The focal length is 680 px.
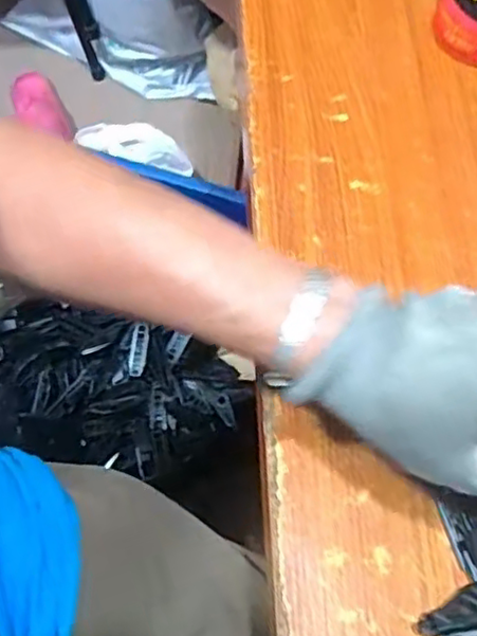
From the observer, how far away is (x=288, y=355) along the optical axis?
305 mm

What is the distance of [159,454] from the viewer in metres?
0.826

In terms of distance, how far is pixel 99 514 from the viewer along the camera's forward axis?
432 millimetres

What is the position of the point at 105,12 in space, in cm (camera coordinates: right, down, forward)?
(-22.7, -51.4, 114.7)

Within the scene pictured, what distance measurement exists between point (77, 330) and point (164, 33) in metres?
0.572

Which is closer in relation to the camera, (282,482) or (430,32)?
(282,482)

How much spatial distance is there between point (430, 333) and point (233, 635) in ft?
0.777

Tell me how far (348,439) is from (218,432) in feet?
1.623

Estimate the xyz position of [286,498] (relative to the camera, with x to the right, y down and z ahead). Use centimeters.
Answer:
(2.4, 9.4, 35.3)

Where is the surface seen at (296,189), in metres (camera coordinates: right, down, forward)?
(0.036, -0.082, 0.445)

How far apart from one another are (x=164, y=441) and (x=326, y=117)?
1.606ft

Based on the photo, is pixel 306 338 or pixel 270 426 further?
pixel 270 426

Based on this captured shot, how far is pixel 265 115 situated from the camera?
18.54 inches

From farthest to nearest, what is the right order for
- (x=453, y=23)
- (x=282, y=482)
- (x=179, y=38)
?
(x=179, y=38), (x=453, y=23), (x=282, y=482)

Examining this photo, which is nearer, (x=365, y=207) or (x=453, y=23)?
(x=365, y=207)

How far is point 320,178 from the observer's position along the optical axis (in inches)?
17.75

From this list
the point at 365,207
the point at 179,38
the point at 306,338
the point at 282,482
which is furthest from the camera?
the point at 179,38

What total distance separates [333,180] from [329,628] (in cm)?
26.9

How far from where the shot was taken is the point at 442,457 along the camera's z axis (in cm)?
28.9

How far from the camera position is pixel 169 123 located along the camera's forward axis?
1.324 meters

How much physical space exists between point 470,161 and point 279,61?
149 millimetres

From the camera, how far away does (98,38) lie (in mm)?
1202

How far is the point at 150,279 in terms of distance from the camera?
1.005 ft
